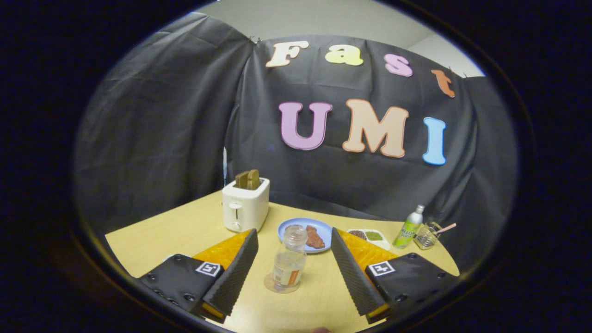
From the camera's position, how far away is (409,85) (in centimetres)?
53.5

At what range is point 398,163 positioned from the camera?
66.8 centimetres

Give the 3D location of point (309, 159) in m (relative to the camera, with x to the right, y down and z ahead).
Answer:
(0.058, -0.086, 0.848)

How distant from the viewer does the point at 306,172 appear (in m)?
0.876

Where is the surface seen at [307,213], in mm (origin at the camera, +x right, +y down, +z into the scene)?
(36, 216, 667)

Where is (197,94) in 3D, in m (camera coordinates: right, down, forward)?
(-0.554, -0.488, 0.574)

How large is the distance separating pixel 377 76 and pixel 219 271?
3.248ft

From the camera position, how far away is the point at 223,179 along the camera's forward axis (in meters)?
0.973

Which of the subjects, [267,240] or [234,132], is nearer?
[267,240]

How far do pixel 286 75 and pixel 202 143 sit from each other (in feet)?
2.286

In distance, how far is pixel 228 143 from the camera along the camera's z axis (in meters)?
0.937

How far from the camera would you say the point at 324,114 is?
0.750m

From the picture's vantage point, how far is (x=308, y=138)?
818 millimetres

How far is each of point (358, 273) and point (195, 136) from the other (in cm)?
90.2

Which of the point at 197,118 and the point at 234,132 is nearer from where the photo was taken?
the point at 197,118

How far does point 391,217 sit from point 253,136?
1.033m

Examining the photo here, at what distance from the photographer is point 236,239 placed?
110mm

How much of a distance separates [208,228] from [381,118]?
3.137 ft

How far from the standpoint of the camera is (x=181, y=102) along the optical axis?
499 mm

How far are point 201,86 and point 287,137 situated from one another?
2.105 ft

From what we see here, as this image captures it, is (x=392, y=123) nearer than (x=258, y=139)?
Yes

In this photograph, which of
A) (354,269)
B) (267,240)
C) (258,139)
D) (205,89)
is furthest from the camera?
(258,139)

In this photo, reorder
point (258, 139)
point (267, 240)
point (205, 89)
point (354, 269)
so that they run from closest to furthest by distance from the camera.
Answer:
point (354, 269)
point (267, 240)
point (205, 89)
point (258, 139)
